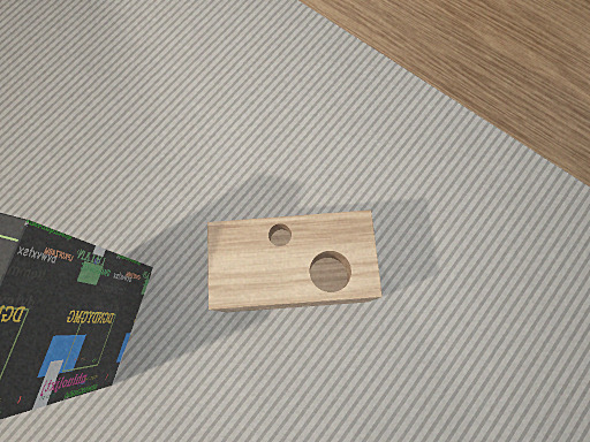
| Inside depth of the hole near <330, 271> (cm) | 3.6 |
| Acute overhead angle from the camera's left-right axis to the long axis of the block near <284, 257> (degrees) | 4 |
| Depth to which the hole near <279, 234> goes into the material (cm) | 2.2 |
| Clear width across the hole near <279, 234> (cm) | 2.0 |
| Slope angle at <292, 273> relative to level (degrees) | 0 |
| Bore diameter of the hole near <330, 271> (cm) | 3.6 |
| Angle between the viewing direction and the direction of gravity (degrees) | 15 |
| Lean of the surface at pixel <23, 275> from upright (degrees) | 0 |
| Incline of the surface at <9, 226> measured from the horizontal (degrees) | 0 |
